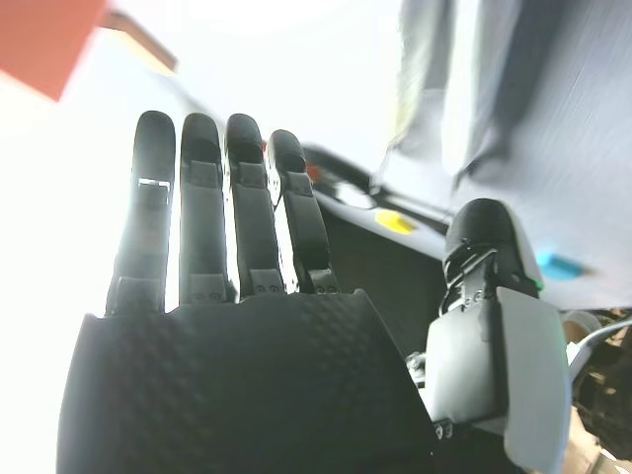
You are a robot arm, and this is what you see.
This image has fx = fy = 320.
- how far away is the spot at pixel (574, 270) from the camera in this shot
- 33.2 centimetres.
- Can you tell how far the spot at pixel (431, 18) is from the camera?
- The depth is 13.0 centimetres.
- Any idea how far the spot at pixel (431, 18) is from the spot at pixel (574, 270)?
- Roughly 33.0 centimetres.
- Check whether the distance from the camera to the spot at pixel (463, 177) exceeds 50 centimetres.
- no
